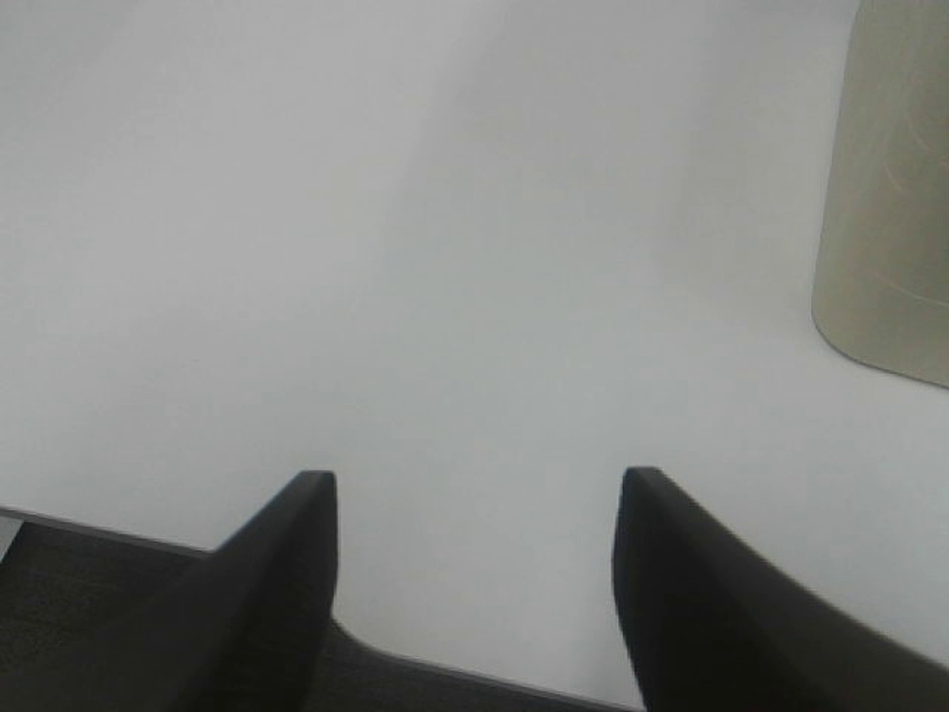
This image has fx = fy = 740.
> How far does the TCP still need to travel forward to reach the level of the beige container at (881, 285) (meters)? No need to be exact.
0.22 m
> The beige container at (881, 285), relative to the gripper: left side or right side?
right
